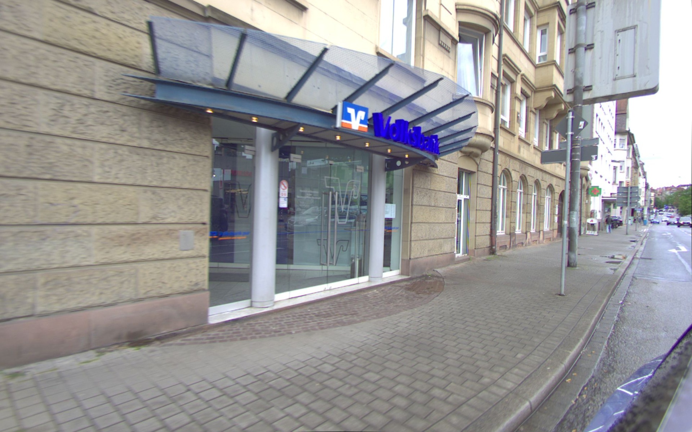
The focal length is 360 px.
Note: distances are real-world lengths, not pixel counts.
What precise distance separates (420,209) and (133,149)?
5968mm

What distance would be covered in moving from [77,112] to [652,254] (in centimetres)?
1969

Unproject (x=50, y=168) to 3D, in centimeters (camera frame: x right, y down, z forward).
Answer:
(-258, -37, 318)

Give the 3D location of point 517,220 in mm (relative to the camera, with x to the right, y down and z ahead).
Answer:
(6838, 309, 13863)

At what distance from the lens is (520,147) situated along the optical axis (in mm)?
13971

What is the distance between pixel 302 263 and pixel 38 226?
5539 millimetres

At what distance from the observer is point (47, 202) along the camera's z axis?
3.16m

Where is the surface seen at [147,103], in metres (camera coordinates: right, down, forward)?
(-2.03, -1.10, 3.75)

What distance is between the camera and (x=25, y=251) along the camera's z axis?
10.1 feet

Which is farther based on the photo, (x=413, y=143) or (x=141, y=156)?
(x=413, y=143)

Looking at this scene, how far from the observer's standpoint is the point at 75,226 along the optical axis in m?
3.33

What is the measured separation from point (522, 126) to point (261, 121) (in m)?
13.7

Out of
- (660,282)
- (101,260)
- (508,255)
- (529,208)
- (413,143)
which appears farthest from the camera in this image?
(529,208)

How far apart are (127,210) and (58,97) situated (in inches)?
44.5

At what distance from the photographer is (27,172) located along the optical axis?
305cm

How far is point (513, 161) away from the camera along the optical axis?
13297 mm

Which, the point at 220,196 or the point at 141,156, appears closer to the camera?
the point at 141,156

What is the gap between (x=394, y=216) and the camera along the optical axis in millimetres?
7916

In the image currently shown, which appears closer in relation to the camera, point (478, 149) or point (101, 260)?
point (101, 260)

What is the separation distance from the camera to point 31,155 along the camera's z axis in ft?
10.1

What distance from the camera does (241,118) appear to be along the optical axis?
4410 mm

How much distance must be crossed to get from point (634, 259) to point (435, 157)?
396 inches

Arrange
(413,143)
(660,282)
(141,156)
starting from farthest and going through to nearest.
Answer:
(660,282) → (413,143) → (141,156)
